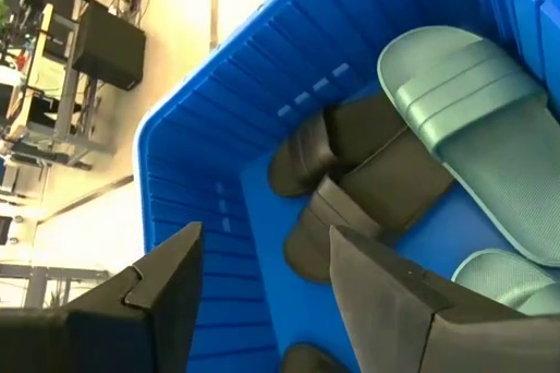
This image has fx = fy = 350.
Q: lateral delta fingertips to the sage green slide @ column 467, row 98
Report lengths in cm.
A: right: 19.2
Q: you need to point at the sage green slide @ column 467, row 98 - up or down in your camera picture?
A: up
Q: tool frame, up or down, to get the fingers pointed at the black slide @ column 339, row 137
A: down
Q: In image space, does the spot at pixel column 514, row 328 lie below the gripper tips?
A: yes
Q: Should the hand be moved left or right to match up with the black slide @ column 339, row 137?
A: right
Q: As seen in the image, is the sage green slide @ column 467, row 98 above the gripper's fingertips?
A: yes
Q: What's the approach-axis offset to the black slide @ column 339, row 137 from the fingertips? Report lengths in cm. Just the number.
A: 36.5
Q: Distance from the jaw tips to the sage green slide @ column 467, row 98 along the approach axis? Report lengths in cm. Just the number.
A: 22.4
